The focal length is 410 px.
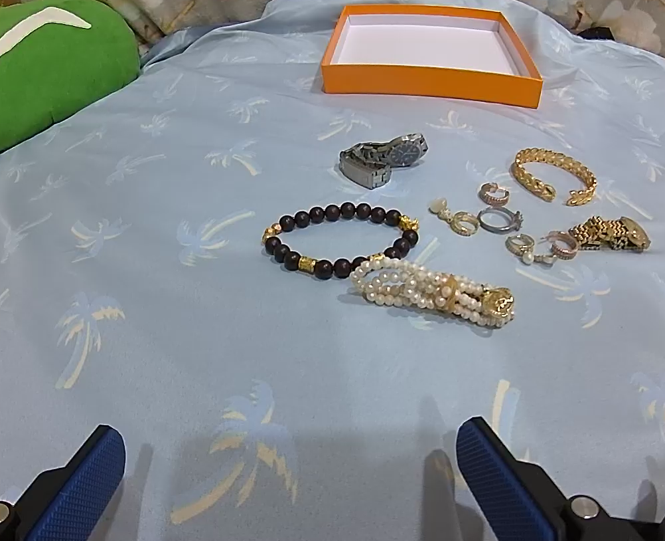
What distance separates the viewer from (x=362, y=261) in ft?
0.594

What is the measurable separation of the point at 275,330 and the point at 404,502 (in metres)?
0.084

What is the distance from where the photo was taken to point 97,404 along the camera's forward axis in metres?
0.138

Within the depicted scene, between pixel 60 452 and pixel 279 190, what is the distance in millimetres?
182

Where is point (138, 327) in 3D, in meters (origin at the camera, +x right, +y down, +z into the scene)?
(-0.086, 0.025, 0.166)

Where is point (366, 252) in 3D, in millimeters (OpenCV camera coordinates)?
(16, -8, 193)

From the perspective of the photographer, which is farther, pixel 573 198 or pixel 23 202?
pixel 23 202

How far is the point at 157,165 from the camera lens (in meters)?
0.282

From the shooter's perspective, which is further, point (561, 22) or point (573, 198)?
point (561, 22)

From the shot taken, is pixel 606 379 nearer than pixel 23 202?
Yes

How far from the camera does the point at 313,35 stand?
0.475 meters

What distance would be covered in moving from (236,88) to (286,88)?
0.051 m

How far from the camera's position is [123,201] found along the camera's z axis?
249 millimetres

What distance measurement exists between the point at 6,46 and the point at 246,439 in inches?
24.07

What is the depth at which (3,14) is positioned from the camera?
1.256 ft

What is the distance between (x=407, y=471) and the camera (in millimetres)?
118

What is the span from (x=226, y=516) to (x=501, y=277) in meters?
0.150

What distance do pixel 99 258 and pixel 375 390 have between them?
0.552ft

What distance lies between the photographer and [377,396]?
0.138m

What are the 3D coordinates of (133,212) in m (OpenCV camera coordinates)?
(-0.125, -0.039, 0.236)

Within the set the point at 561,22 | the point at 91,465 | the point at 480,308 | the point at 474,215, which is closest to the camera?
the point at 91,465

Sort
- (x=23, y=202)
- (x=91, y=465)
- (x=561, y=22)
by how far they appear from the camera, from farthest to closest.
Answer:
(x=561, y=22), (x=23, y=202), (x=91, y=465)

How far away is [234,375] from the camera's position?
147mm
